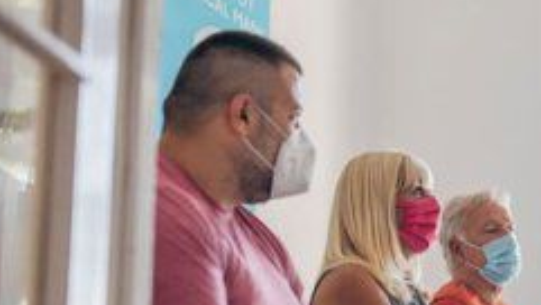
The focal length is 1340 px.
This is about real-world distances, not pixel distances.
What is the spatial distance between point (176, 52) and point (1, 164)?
1.55 m

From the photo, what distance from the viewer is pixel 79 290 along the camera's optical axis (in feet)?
3.79

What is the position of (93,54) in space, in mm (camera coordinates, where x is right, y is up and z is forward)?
(-152, 84, 1186)

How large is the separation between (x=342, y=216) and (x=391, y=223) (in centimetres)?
9

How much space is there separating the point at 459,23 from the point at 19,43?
2962 mm

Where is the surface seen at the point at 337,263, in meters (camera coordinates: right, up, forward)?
(0.12, -0.19, 2.30)

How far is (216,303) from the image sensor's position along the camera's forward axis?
5.15 ft

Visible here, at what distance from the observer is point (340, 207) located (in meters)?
2.39

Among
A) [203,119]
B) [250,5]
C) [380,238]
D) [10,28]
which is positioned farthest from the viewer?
[250,5]

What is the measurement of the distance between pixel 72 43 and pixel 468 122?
9.22 feet

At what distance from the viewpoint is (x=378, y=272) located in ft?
7.50

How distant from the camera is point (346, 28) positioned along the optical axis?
153 inches

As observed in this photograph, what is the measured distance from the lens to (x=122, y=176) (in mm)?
1221

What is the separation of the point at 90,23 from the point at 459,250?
5.64 ft

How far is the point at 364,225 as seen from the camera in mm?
2355

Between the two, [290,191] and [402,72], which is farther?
[402,72]

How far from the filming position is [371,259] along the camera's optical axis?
7.60ft

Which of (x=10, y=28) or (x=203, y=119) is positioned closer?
(x=10, y=28)

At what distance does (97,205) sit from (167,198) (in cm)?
46

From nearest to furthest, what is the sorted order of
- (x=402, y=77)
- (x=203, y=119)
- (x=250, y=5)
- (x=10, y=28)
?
1. (x=10, y=28)
2. (x=203, y=119)
3. (x=250, y=5)
4. (x=402, y=77)

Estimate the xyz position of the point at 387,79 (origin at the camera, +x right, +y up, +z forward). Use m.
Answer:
(0.35, 0.22, 4.03)

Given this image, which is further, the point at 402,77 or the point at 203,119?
the point at 402,77

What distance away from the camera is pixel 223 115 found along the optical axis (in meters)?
1.81
